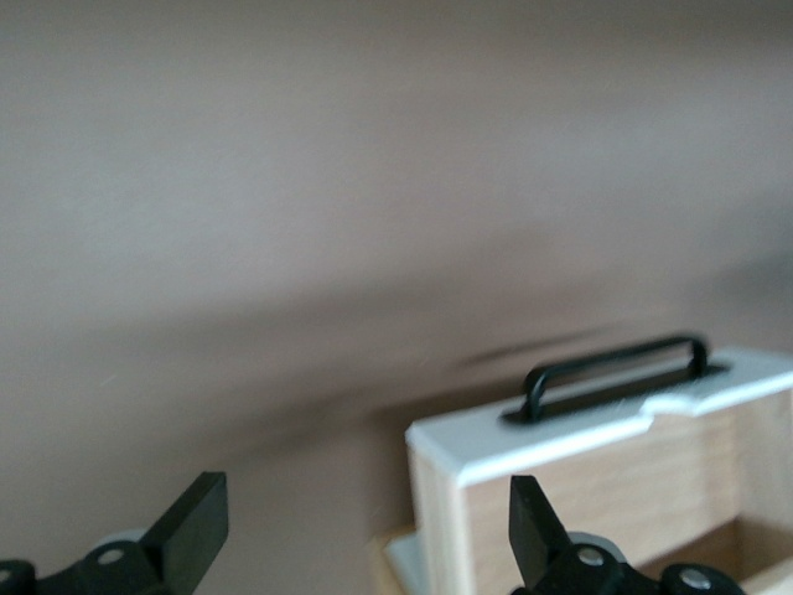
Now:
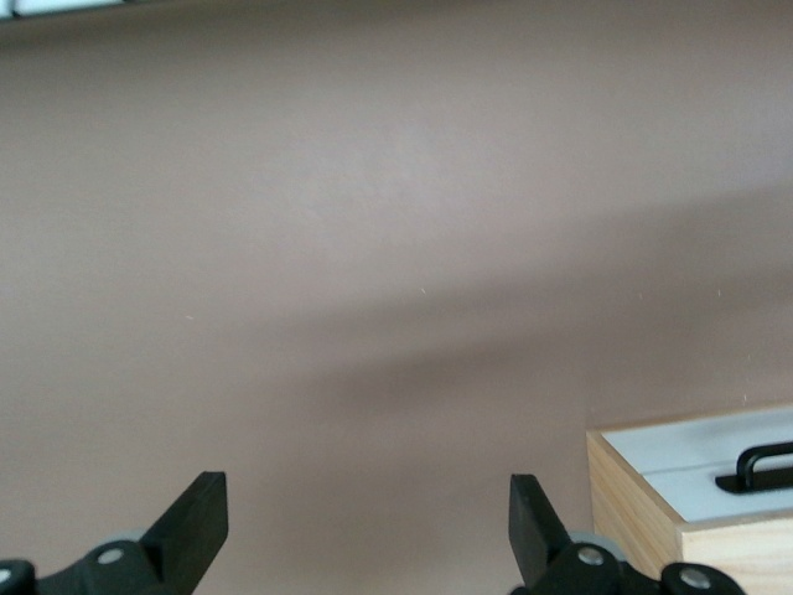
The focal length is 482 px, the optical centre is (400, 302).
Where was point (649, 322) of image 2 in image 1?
[433, 400]
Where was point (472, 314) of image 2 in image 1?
[192, 417]
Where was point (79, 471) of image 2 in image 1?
out of view
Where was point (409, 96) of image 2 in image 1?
[56, 91]
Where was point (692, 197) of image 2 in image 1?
[469, 247]
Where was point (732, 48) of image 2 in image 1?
[498, 77]
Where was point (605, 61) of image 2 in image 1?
[355, 73]
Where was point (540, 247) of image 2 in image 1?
[286, 316]
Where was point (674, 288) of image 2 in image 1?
[457, 355]
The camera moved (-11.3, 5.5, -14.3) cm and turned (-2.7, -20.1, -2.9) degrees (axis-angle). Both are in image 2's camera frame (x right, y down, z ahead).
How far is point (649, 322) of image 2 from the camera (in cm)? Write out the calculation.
In image 1: (433, 400)
Lens distortion: small
Without the rotation = (433, 400) rotated by (2.7, 20.1, 2.9) degrees = (608, 390)
Parallax in y = 390 - 322 = 68 px
Pixels from centre = 390 - 302 = 88 px
Depth = (focal length · move down - pixels from centre · move ahead) / parallax = (482 · 5.5 - 88 · (-14.3)) / 68 = (2651 - (-1258.4)) / 68 = 3909.4 / 68 = 57.5 cm
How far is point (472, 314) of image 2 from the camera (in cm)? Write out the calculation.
In image 1: (192, 417)
Lens distortion: small
Without the rotation = (192, 417) rotated by (2.7, 20.1, 2.9) degrees = (369, 379)
Parallax in x = 369 - 472 = -103 px
Pixels from centre = 369 - 400 = -31 px
Depth = (focal length · move right - pixels from centre · move ahead) / parallax = (482 · (-11.3) - (-31) · (-14.3)) / (-103) = (-5446.6 - 443.3) / (-103) = -5889.9 / (-103) = 57.2 cm
